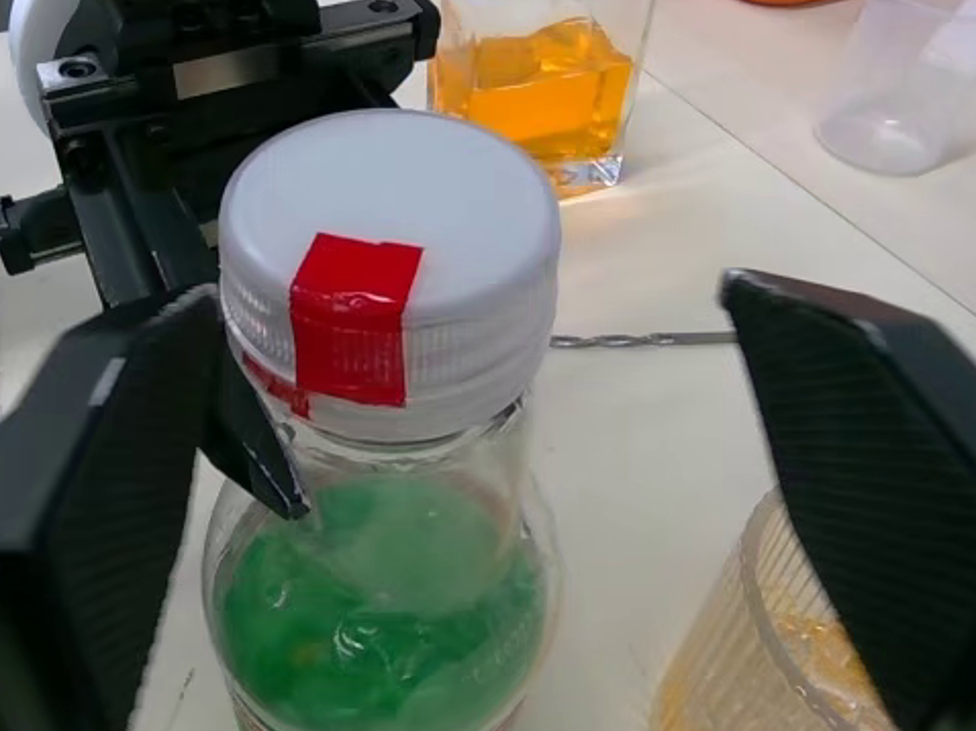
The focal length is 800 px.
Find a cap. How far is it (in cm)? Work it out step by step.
Location: (386, 264)
Opposite edges: (223, 275), (556, 275)
Size in pixels = 556 - 223 = 333 px
Actual size ≈ 3.1 cm
Depth = focal length * actual size / size in pixels = 800 * 3.1 / 333 = 7.4 cm
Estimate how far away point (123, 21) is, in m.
0.130
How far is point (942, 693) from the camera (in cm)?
6.5
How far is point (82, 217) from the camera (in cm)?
13.8
